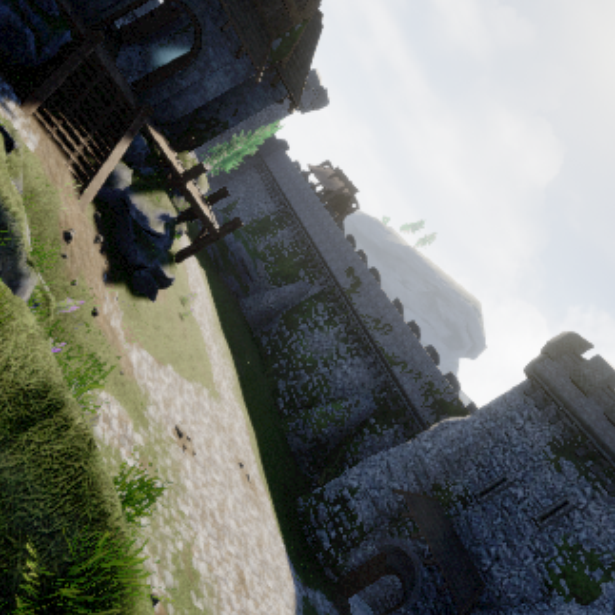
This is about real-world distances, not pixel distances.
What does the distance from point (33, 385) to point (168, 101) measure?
20.4 meters

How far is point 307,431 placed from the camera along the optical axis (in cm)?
3857

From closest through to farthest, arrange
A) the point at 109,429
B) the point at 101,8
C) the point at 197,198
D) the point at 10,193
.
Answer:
the point at 10,193 < the point at 109,429 < the point at 101,8 < the point at 197,198

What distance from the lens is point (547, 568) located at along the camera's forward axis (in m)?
26.7

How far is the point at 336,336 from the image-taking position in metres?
45.0

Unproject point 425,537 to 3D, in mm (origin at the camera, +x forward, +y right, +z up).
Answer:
(28719, 5324, -9992)

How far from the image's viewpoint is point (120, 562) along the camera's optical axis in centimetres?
641

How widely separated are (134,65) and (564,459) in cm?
2851

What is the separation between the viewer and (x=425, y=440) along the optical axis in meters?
32.1

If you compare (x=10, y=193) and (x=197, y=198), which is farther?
(x=197, y=198)

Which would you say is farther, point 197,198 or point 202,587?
point 197,198

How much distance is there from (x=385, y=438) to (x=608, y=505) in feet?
44.3

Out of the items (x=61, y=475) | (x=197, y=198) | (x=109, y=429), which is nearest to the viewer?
(x=61, y=475)

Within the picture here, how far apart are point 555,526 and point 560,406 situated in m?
5.60

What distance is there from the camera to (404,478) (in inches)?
1236

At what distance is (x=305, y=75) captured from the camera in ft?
93.3

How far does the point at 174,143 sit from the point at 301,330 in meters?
21.5

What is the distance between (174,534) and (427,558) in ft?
51.5

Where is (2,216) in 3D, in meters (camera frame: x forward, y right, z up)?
(9.18, -4.53, 1.42)

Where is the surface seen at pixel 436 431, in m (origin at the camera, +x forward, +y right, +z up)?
(32.25, 6.70, -6.10)

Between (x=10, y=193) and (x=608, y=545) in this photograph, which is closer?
(x=10, y=193)

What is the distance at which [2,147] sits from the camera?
1308 cm

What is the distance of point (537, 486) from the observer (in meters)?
28.9
